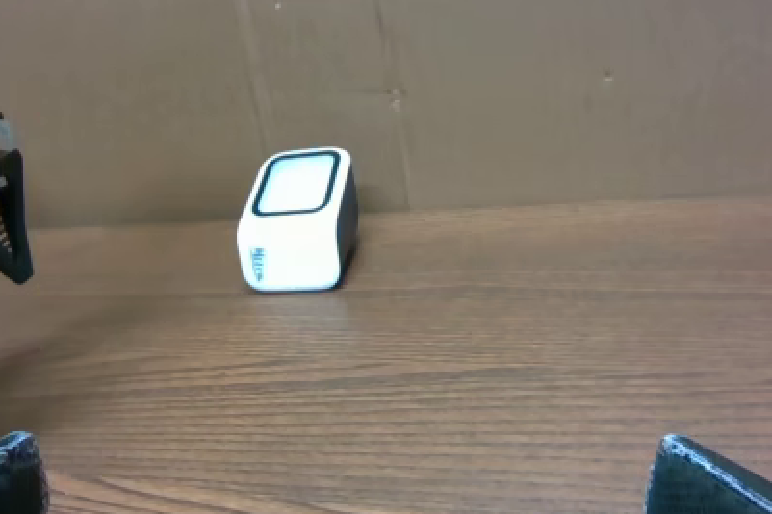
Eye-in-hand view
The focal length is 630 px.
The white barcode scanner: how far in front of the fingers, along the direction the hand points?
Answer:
16.3 inches
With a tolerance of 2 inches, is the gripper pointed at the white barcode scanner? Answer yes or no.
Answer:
No
